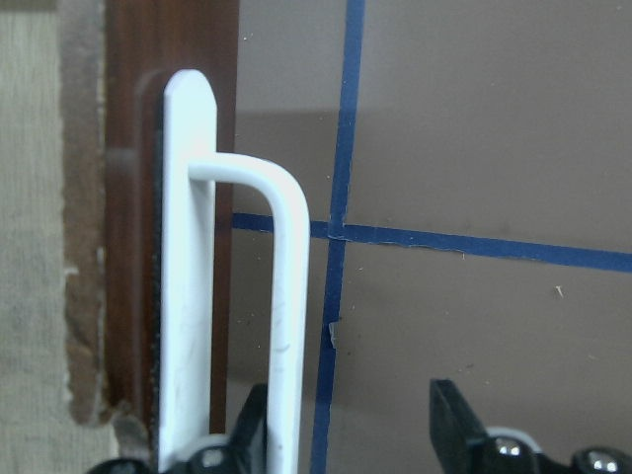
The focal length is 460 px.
How far does the camera sit from pixel 365,207? No need to be exact. Don't use digits. twenty-six centimetres
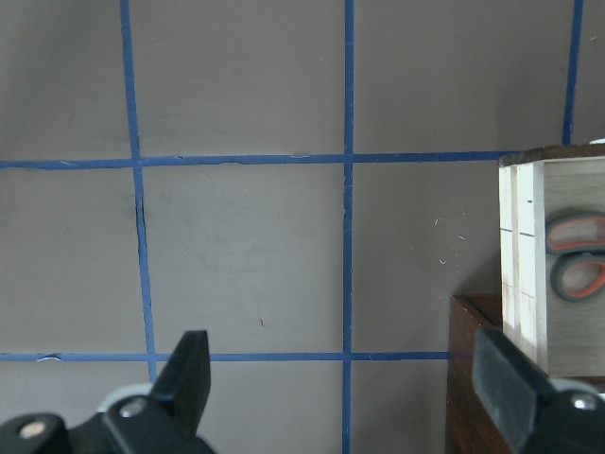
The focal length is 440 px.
How far does the camera sit from pixel 502,56? No need to be exact. Don't use digits. forty-seven centimetres
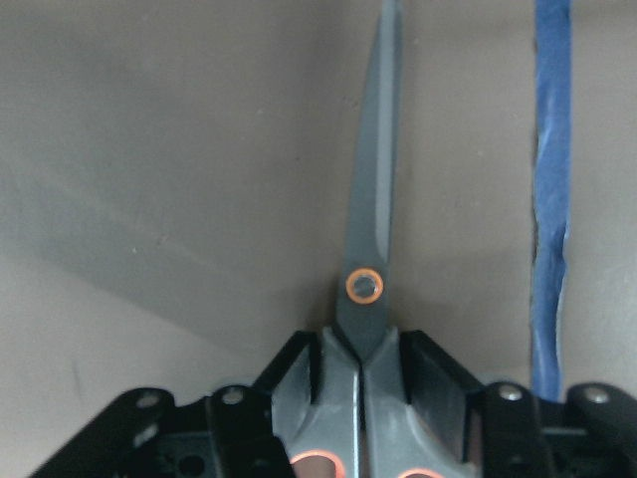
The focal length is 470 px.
How far does the camera sit from pixel 202,156? No need to be exact. Don't use digits. fourteen centimetres
